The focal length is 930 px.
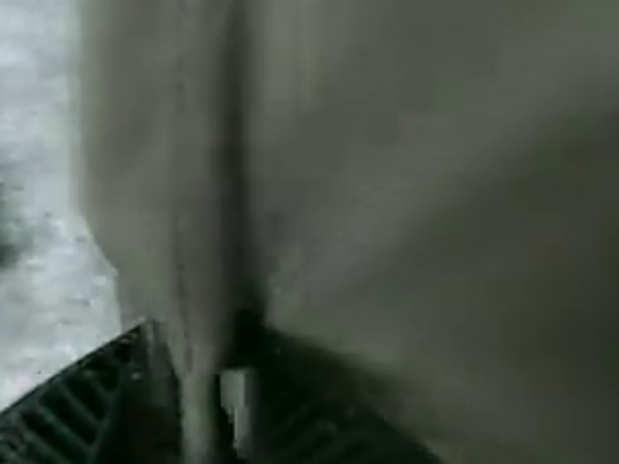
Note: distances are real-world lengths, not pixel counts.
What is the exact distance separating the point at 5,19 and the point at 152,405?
0.167ft

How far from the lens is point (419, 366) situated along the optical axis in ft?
0.405

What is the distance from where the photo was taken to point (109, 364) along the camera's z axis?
11.2 cm

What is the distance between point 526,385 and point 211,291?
0.141ft

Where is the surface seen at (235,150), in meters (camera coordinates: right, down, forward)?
(-0.009, -0.010, 0.116)

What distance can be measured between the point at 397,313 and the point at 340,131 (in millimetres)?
25

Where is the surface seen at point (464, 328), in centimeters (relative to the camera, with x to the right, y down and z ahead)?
(2.0, 1.2, 12.3)

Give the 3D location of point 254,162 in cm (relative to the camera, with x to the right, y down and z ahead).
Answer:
(-0.7, -0.9, 11.7)

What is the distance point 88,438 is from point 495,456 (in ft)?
0.181

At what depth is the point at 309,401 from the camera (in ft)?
0.358

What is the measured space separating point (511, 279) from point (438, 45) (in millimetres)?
31

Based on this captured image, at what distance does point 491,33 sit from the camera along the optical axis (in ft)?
0.380

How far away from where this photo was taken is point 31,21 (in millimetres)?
111

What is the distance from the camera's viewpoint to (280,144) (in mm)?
117

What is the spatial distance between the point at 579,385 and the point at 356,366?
29mm

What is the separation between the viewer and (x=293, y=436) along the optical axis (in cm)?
10.3

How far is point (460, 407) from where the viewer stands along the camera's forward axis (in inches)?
4.92

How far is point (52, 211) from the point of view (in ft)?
0.387
